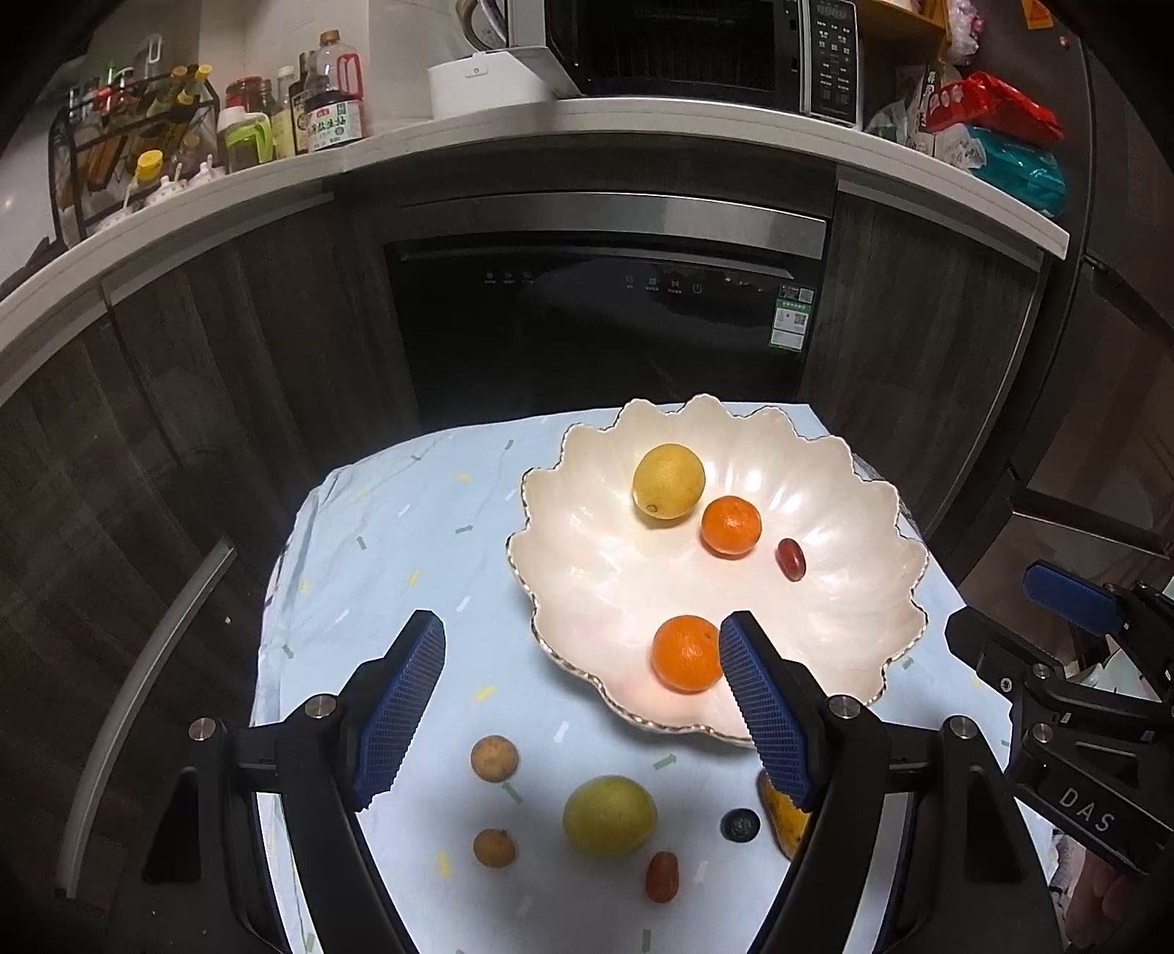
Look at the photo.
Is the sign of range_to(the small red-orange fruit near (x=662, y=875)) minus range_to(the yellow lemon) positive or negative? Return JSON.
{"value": "negative"}
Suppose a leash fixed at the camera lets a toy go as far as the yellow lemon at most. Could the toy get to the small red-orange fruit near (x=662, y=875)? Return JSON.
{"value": "yes"}
